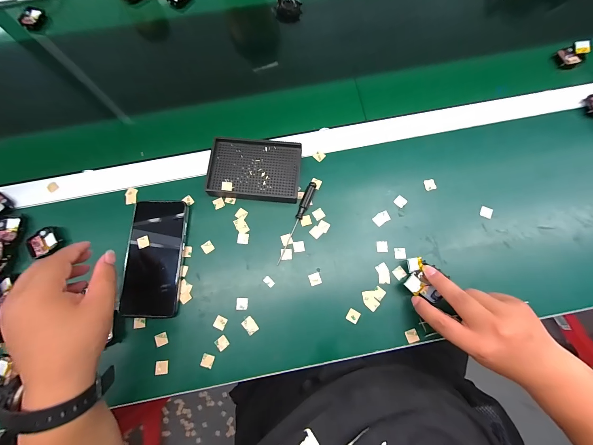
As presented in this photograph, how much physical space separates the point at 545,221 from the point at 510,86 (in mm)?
250

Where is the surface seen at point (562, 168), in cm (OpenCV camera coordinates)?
(41.7, -8.5, 39.4)

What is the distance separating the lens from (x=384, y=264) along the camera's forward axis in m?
0.36

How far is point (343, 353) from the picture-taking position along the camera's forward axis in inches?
13.12

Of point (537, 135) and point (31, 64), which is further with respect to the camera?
point (31, 64)

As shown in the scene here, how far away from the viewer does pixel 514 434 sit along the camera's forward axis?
35.5 cm

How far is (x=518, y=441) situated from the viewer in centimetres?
35.2

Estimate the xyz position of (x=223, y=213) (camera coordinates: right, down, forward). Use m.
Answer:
(-0.111, -0.014, 0.382)

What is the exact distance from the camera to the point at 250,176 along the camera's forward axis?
38.2cm

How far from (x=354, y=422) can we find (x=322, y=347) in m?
0.09

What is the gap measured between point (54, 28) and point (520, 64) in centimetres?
86.3

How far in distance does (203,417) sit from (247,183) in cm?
99.9

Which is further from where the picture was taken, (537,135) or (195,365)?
(537,135)

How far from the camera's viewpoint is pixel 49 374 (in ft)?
0.76

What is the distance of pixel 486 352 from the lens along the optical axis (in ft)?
0.88

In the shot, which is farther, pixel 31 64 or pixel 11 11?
pixel 31 64

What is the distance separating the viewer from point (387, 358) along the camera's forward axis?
0.38 metres

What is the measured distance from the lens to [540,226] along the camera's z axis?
1.217 ft

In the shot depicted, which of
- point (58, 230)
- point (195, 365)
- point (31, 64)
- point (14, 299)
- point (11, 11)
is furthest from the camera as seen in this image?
point (31, 64)

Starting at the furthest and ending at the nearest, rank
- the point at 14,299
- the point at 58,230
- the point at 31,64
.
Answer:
the point at 31,64
the point at 58,230
the point at 14,299

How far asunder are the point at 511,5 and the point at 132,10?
1.31 m

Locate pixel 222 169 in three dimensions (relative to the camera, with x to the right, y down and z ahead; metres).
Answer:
(-0.113, -0.081, 0.382)

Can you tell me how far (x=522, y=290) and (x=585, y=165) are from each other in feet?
0.75
